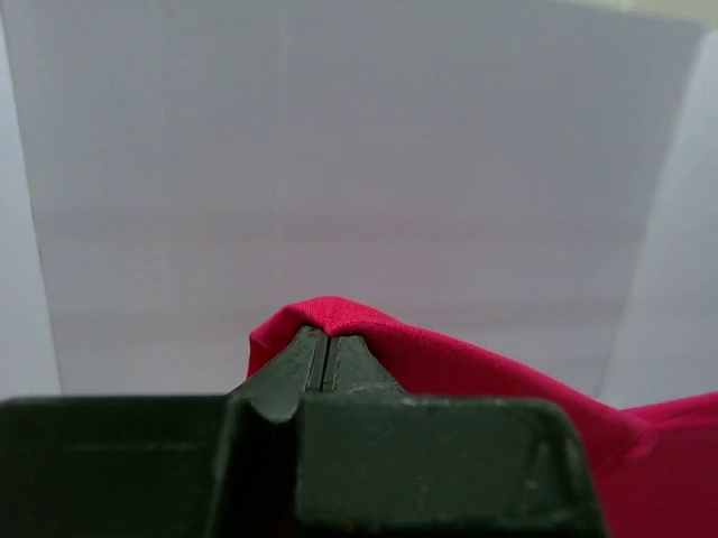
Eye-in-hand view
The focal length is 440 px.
What distance is there between the spot at column 202, row 330 and the spot at column 166, row 381? I need it in cm. Reply in plain English.
Answer: The real-world distance between the spot at column 202, row 330 and the spot at column 166, row 381 is approximately 12.5 centimeters.
Need the closer of the spot at column 121, row 18 and the spot at column 202, row 330 to the camera. Reply in plain English.
Answer: The spot at column 121, row 18 and the spot at column 202, row 330 differ in depth, and the closer of them is the spot at column 121, row 18.
Compute the depth of the spot at column 613, row 110 in camera coordinates. I need it in cm. Reply in plain English.
Answer: The camera sees the spot at column 613, row 110 at a depth of 85.9 centimeters.
Guess how far the spot at column 631, row 341 is from the lens. I need it in cm. Reply in plain English.
Answer: The range from the camera to the spot at column 631, row 341 is 103.1 centimeters.
Does the spot at column 525, row 73 sit beyond the 200 centimeters mark from the camera?
Answer: nope
please estimate depth for the spot at column 344, row 54
I need it in cm. Reply in plain English.
Answer: In camera coordinates, the spot at column 344, row 54 has a depth of 70.8 centimeters.
